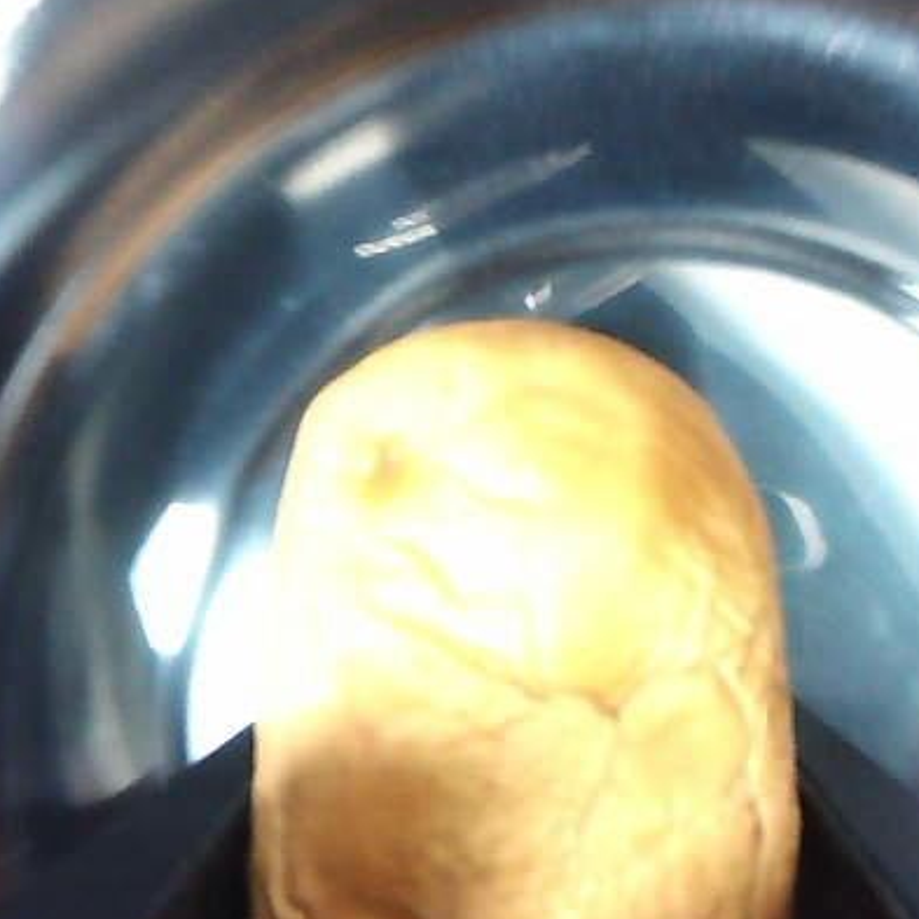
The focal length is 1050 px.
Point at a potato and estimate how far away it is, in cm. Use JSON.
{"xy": [517, 698], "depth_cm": 8.9}
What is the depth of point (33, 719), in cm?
14.6
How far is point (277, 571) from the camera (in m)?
0.10
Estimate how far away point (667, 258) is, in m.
0.15
